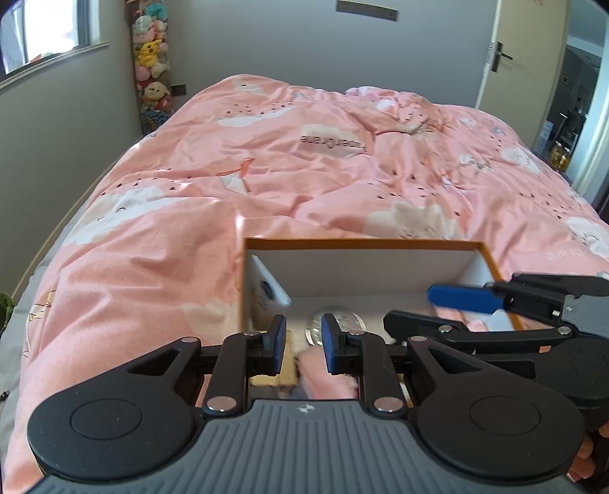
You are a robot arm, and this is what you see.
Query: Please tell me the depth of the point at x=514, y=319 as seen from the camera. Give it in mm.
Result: about 255 millimeters
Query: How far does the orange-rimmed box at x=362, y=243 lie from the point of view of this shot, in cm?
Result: about 29.8 centimeters
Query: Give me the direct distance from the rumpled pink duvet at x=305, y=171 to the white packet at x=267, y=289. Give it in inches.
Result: about 14.1 inches
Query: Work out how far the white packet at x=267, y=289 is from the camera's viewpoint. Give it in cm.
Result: about 26.6 centimeters
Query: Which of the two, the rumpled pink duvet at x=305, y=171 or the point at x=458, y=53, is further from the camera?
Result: the point at x=458, y=53
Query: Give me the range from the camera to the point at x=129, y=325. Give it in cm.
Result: about 19.9 centimeters
